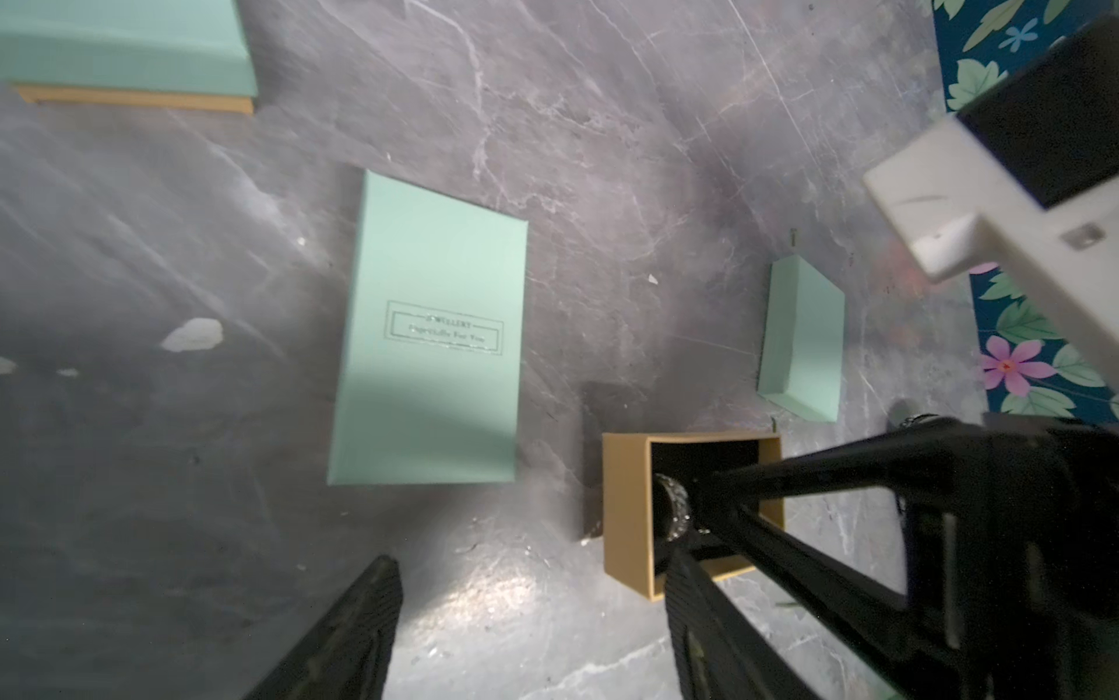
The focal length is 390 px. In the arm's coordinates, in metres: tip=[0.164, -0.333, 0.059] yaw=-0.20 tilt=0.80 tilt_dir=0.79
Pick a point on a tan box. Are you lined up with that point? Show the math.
Tan box: pixel (627, 448)
Going straight down, the gripper lands at: (472, 528)
Gap right in the picture ≈ 0.047 m
Gap up in the picture ≈ 0.025 m
Picture right, in the arm's axes = (cos(yaw), sin(yaw)) = (cos(-0.20), sin(-0.20)) = (0.980, -0.199)
Picture up, in the arm's axes = (-sin(yaw), cos(yaw)) = (0.199, 0.980)
Move = gap right × picture right + gap up × picture up = 0.047 × (0.980, -0.199) + 0.025 × (0.199, 0.980) = (0.051, 0.015) m
Target = tip + move = (0.164, -0.333) + (0.051, 0.015) = (0.215, -0.318) m
Length of the move = √(0.051² + 0.015²) = 0.053 m
Lined up (within 0.02 m)? 0.053 ≥ 0.02, so no
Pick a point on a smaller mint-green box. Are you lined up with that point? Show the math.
Smaller mint-green box: pixel (802, 348)
Going straight down, the gripper lands at: (472, 528)
Gap right in the picture ≈ 0.181 m
Gap up in the picture ≈ 0.071 m
Picture right, in the arm's axes = (cos(yaw), sin(yaw)) = (cos(-0.20), sin(-0.20)) = (0.980, -0.199)
Picture up, in the arm's axes = (-sin(yaw), cos(yaw)) = (0.199, 0.980)
Move = gap right × picture right + gap up × picture up = 0.181 × (0.980, -0.199) + 0.071 × (0.199, 0.980) = (0.192, 0.034) m
Target = tip + move = (0.164, -0.333) + (0.192, 0.034) = (0.356, -0.299) m
Length of the move = √(0.192² + 0.034²) = 0.195 m
Lined up (within 0.02 m)? 0.195 ≥ 0.02, so no
